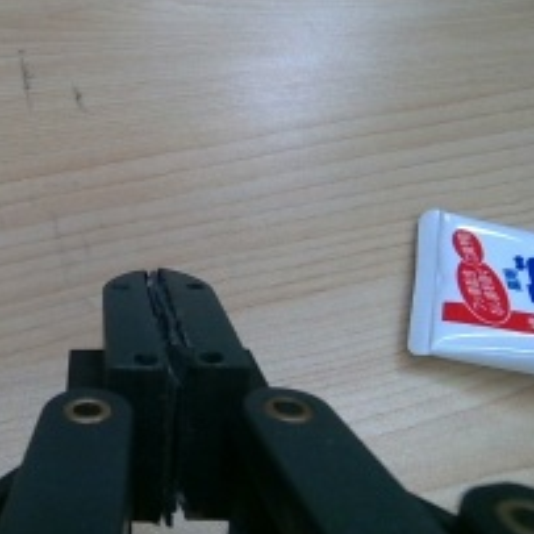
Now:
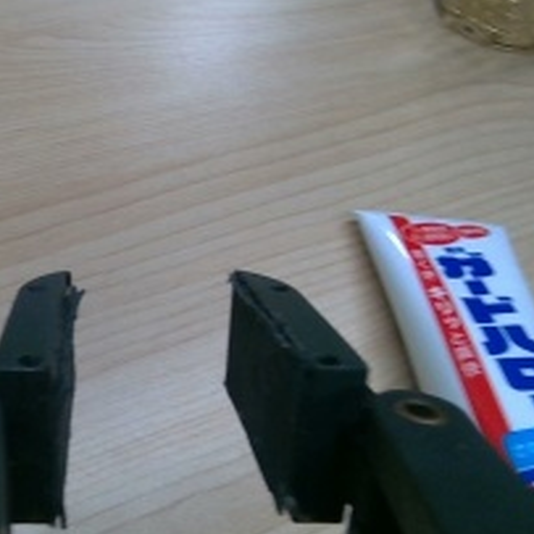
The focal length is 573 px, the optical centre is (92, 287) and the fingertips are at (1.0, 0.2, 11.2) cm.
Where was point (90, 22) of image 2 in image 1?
out of view
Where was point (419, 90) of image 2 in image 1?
out of view
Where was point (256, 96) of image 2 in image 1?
[391, 65]
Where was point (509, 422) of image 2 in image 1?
out of view
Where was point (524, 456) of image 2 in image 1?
out of view
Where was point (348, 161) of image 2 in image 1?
[495, 133]
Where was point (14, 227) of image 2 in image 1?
[134, 169]
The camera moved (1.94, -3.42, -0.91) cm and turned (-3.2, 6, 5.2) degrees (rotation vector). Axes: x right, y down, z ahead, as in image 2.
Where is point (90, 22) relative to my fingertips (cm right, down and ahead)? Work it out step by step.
In image 1: out of view, so can't triangulate
Estimated depth ≈ 29.5 cm
Right of the camera = (x − centre x) × depth / focal length = (90 − 92) × 29.5 / 573 = -0.1 cm
Down from the camera = (y − centre y) × depth / focal length = (22 − 287) × 29.5 / 573 = -13.6 cm
From the fingertips = (right, down, depth) − fingertips = (-0.1, -13.6, 29.5) − (1.0, 0.2, 11.2) = (-1.1, -13.8, 18.3) cm
Would closing now pinch that exact spot? no
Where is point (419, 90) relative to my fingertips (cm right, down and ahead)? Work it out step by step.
In image 1: out of view, so can't triangulate
Estimated depth ≈ 27.9 cm
Right of the camera ≈ 16.1 cm
Down from the camera ≈ -9.7 cm
From the fingertips = (right, down, depth) − fingertips = (16.1, -9.7, 27.9) − (1.0, 0.2, 11.2) = (15.1, -9.9, 16.7) cm
Would closing now pinch that exact spot? no
